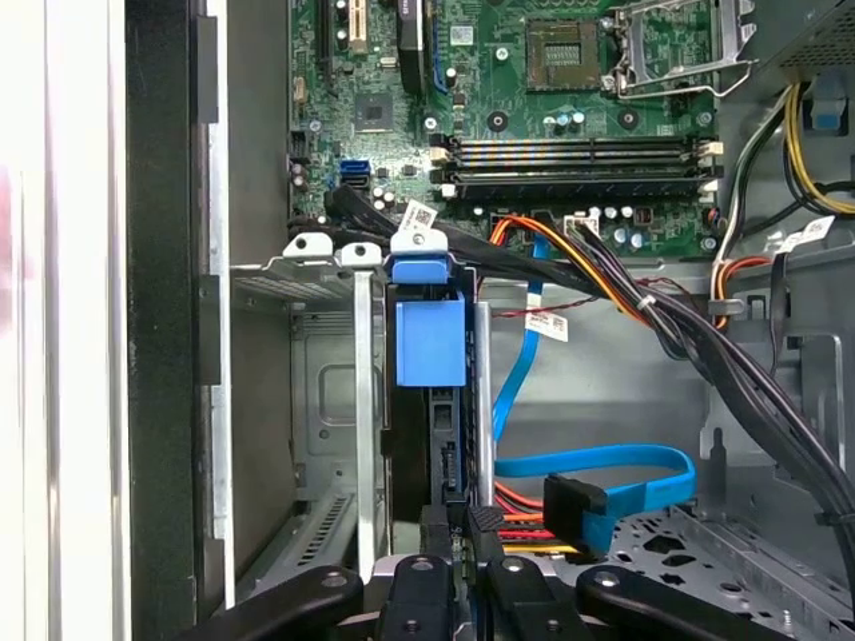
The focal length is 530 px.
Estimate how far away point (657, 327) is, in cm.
24.4
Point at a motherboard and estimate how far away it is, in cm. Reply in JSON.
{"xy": [478, 110], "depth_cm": 30.6}
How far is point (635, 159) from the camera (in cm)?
29.6
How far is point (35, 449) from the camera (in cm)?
32.6
